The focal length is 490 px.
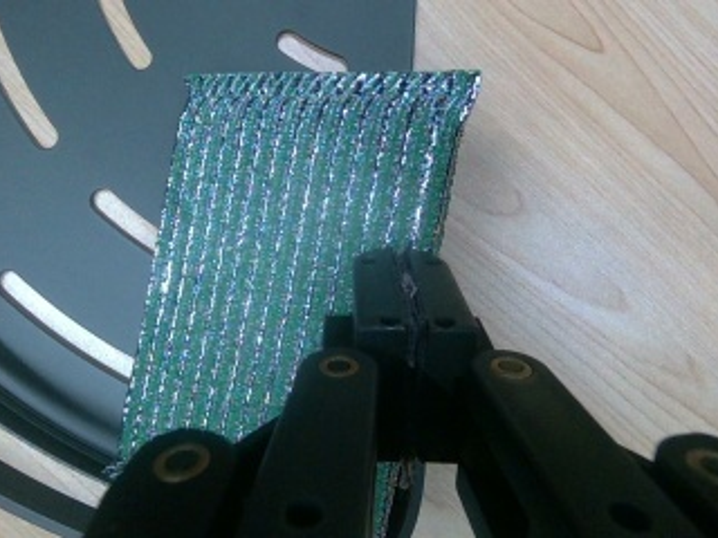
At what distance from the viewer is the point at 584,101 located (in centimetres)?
17.3

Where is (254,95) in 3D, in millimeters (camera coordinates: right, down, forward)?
(-29, -48, 134)

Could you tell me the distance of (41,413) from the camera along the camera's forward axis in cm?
15.3

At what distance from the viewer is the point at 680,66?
17.6 cm

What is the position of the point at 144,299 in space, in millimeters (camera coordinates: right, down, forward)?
(-70, 10, 158)

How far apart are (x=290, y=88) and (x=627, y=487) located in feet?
0.381

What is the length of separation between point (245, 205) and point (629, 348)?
14.0cm

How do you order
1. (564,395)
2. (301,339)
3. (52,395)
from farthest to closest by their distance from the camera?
1. (52,395)
2. (301,339)
3. (564,395)

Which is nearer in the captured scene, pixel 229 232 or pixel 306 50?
pixel 229 232

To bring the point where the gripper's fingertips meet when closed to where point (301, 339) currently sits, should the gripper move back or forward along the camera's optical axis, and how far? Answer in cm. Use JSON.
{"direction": "forward", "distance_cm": 1.8}

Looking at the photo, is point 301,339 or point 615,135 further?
point 615,135

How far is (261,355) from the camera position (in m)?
0.135

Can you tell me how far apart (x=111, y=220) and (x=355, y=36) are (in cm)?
10.3

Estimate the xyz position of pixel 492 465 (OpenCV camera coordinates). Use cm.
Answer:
(1.8, 2.6, 6.5)

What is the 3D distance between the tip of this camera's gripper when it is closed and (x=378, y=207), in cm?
2.5

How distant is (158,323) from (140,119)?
0.226 feet

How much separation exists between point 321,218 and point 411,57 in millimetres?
77

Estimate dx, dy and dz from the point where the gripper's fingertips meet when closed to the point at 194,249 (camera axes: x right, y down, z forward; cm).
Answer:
(-5.4, -1.2, 2.7)

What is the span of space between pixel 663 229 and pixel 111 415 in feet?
0.654

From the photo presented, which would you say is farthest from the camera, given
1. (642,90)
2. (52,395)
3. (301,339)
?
(642,90)

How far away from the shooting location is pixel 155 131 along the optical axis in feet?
0.524

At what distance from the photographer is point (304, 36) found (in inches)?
6.47

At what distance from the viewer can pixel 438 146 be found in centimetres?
11.8

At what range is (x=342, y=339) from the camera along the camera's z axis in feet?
0.294

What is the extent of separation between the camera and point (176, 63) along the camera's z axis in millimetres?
161

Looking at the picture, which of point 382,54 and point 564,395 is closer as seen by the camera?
point 564,395

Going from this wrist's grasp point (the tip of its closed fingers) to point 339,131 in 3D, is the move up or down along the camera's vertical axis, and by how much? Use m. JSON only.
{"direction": "up", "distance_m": 0.042}
